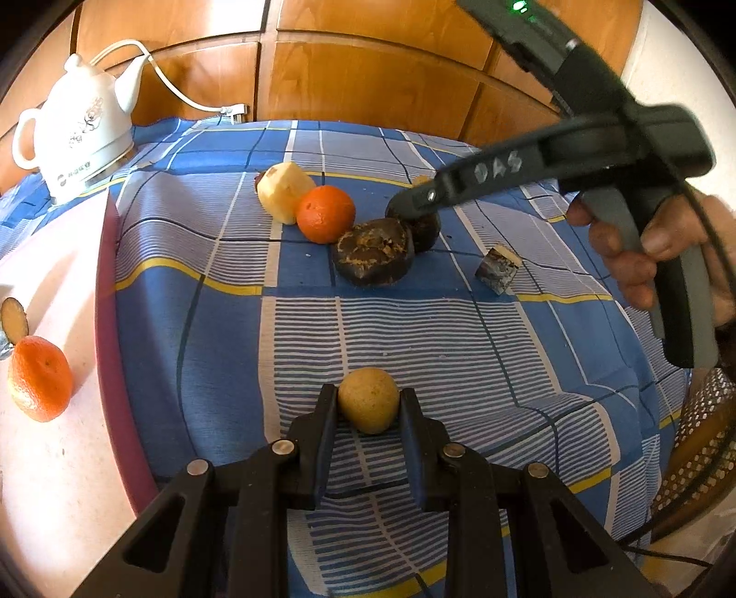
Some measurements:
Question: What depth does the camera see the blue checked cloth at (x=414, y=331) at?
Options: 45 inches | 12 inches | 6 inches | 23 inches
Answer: 6 inches

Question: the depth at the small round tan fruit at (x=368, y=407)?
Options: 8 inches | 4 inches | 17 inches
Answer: 4 inches

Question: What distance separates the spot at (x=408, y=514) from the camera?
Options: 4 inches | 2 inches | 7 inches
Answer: 4 inches

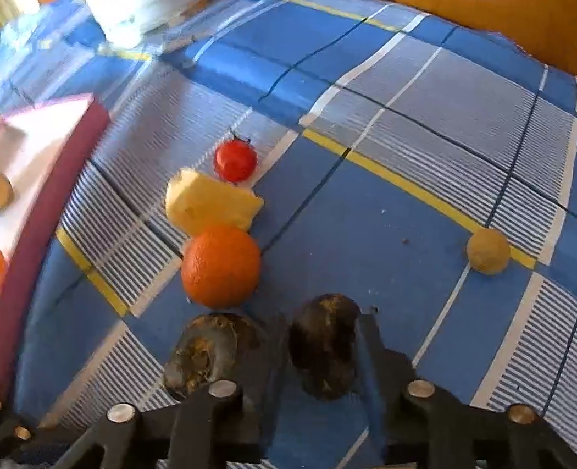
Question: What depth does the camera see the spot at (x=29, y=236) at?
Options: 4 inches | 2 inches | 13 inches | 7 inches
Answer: 7 inches

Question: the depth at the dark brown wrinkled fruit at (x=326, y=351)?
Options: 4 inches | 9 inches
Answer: 4 inches

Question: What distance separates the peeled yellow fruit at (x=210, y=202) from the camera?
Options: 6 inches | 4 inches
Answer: 6 inches

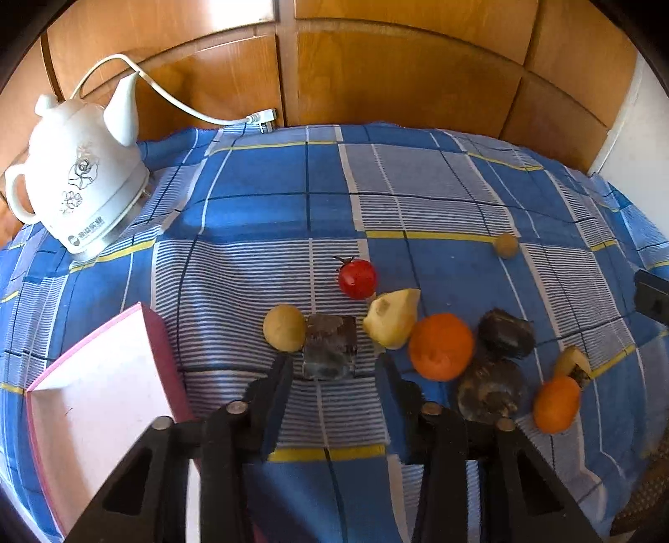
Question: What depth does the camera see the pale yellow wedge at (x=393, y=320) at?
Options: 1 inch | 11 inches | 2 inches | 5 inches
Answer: 5 inches

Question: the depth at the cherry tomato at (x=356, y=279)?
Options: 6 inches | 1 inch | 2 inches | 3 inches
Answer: 6 inches

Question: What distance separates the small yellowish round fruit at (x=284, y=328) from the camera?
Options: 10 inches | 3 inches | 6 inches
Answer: 6 inches

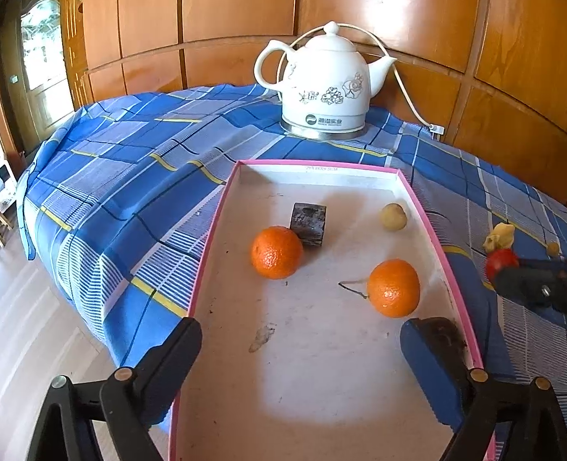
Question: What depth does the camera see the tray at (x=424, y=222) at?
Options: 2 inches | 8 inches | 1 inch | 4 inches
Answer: 8 inches

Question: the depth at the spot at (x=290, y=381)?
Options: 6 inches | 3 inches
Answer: 6 inches

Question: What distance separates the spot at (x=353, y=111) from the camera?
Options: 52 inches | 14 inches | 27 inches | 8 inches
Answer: 14 inches

